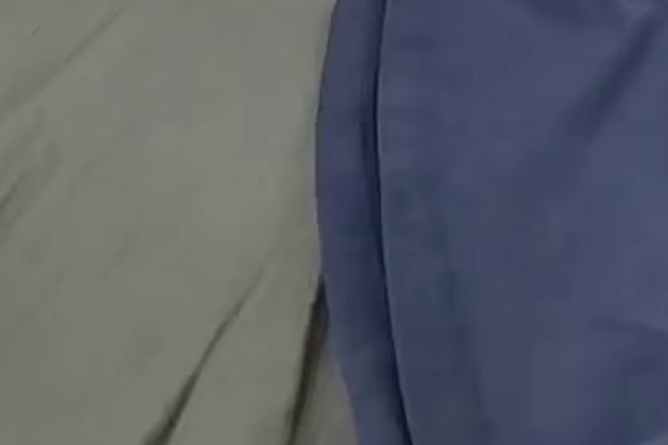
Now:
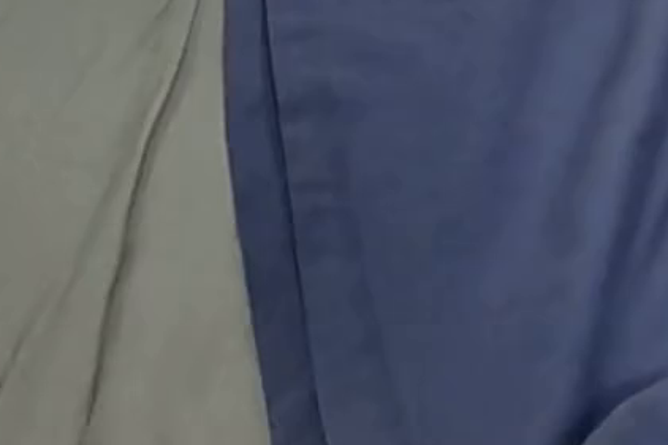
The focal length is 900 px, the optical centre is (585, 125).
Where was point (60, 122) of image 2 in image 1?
[260, 115]
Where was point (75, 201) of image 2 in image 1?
[278, 201]
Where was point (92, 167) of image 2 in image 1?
[296, 167]
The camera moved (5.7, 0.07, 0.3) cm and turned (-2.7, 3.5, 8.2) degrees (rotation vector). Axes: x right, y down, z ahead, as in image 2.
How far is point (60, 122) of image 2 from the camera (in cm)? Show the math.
Match in image 1: (260, 115)
Lens distortion: too large to triangulate
Estimated depth ≈ 28.6 cm
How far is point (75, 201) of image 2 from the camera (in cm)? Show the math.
Match in image 1: (278, 201)
Lens distortion: too large to triangulate
Estimated depth ≈ 26.2 cm
